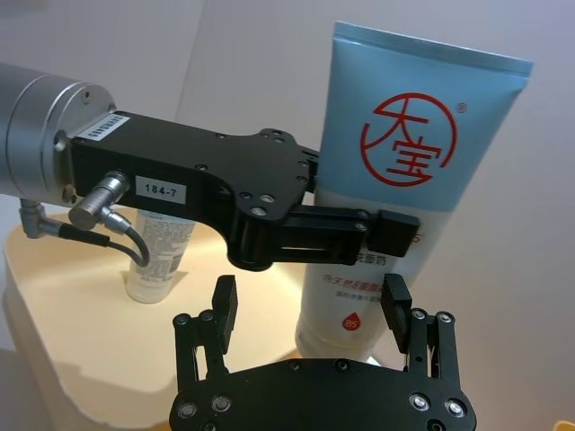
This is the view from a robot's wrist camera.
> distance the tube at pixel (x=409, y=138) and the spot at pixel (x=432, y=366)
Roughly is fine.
3 inches
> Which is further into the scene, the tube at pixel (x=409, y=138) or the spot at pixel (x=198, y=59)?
The spot at pixel (x=198, y=59)
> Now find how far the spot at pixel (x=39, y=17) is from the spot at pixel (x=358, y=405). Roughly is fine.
26 inches
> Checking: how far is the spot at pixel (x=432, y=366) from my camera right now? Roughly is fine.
5 inches
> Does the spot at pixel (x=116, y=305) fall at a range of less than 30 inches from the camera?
Yes
